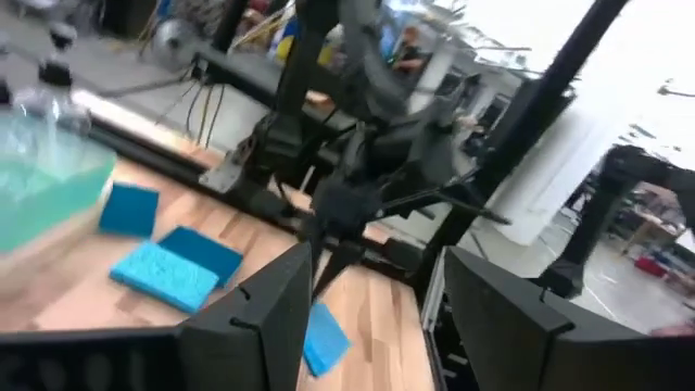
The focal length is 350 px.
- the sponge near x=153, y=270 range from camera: 414 mm
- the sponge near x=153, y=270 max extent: 104 mm
